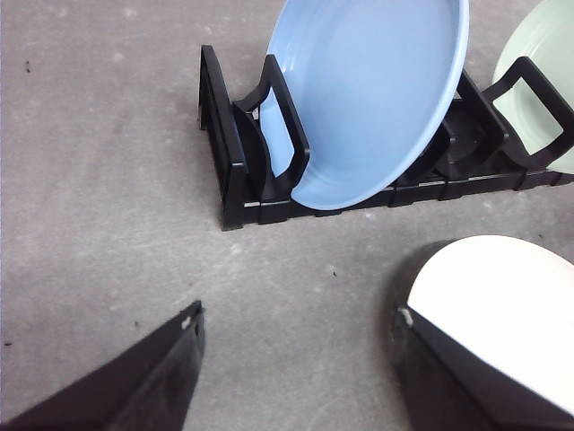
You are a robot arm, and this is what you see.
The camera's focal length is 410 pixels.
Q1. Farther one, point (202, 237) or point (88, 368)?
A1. point (202, 237)

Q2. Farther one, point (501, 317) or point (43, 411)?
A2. point (501, 317)

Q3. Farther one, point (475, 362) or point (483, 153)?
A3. point (483, 153)

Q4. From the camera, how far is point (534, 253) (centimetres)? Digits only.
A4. 35

